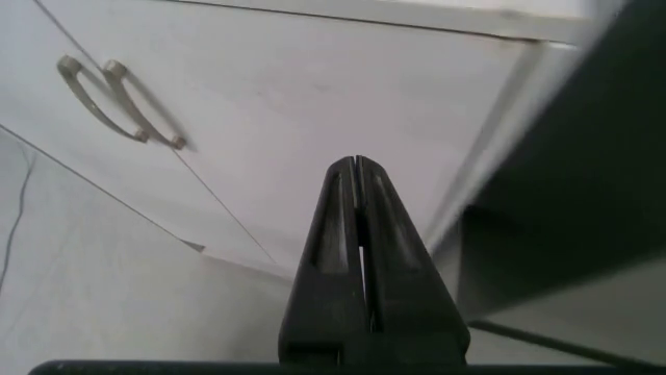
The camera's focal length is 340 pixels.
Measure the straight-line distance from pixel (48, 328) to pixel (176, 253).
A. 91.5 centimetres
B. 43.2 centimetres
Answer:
B. 43.2 centimetres
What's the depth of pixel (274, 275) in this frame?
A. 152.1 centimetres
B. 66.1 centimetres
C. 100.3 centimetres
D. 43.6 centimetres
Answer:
C. 100.3 centimetres
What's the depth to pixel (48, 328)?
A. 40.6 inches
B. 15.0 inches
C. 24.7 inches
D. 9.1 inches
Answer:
A. 40.6 inches
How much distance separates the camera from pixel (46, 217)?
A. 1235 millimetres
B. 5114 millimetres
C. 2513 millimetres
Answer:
A. 1235 millimetres
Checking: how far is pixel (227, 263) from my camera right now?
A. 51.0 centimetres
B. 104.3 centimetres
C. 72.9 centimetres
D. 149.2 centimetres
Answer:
B. 104.3 centimetres
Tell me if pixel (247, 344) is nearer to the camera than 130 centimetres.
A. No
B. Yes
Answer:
B. Yes
